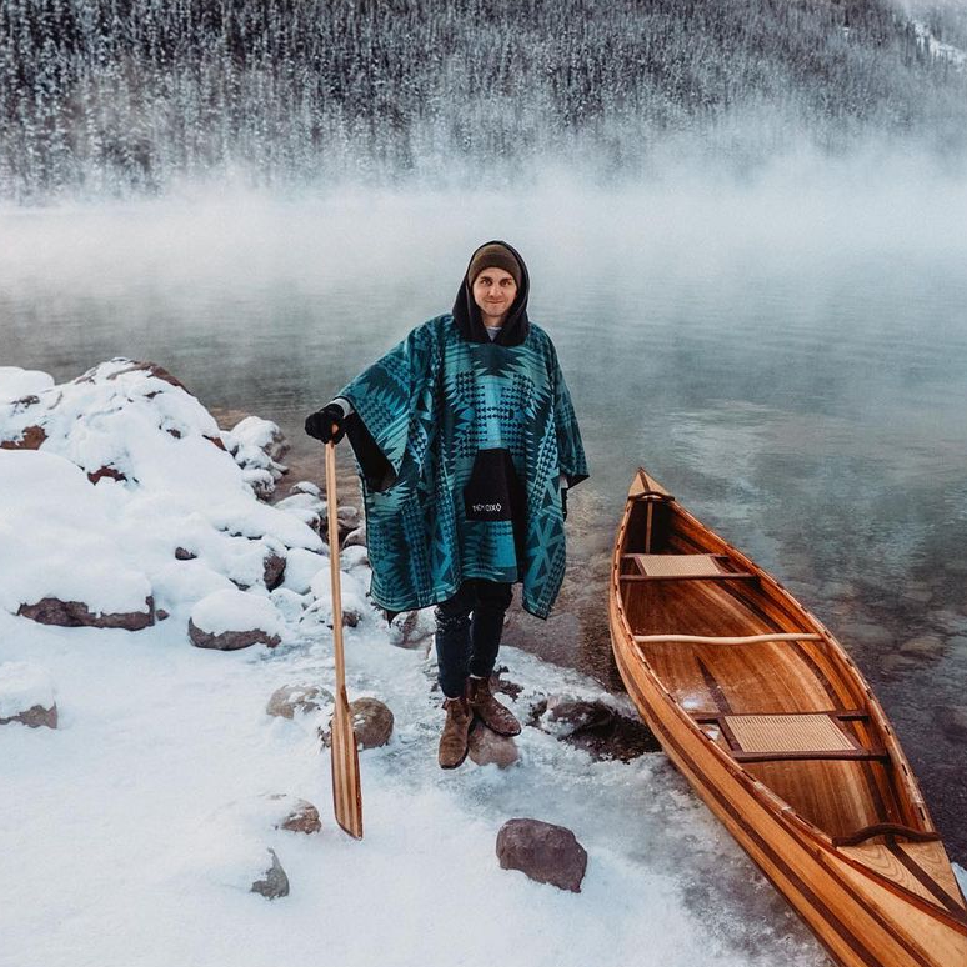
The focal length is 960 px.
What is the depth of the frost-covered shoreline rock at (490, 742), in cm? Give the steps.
Endpoints: (468, 750), (518, 750)
Real size ≈ 30.5 cm
Size in pixels = 518 - 468 = 50 px
Distance from the camera = focal length × real size / size in pixels = 960 × 30.5 / 50 = 585.6 cm
